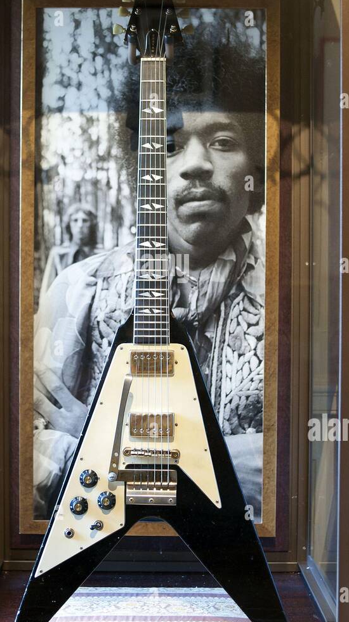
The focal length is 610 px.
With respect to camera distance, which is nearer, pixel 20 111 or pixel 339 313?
pixel 339 313

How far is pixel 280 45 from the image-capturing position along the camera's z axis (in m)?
1.34

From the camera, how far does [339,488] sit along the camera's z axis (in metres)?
1.13

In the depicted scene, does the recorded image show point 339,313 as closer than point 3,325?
Yes

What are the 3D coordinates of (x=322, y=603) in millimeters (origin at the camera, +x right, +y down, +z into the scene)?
(285, 564, 1203)

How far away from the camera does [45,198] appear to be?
1396 millimetres

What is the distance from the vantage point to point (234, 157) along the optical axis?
1.37 m

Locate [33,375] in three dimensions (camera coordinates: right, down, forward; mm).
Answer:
(-327, 150, 1413)

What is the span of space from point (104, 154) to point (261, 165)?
14.1 inches

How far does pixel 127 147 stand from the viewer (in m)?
1.37

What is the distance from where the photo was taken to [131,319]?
123 cm

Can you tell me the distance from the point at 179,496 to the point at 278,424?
0.33 meters

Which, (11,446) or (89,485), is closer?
(89,485)

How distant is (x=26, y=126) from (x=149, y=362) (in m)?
0.62

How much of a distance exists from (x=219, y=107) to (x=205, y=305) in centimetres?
45

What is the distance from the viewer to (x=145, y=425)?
1.19 metres

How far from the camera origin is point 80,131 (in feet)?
4.54

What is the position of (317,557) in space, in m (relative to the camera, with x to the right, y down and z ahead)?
(0.29, 0.50, 1.26)

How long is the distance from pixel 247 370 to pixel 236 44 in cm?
74

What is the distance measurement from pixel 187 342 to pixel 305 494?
17.0 inches

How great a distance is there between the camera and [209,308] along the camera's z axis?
4.60 ft
